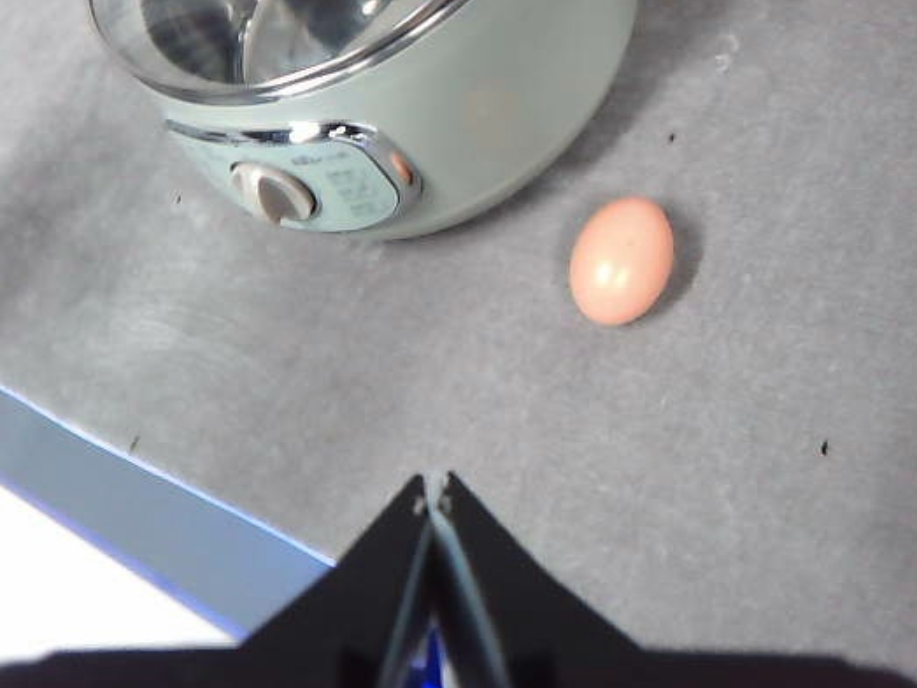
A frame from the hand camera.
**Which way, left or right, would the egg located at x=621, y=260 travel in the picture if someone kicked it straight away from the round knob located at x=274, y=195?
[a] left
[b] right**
[b] right

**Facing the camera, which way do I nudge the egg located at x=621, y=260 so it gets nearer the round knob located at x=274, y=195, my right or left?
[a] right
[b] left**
[a] right

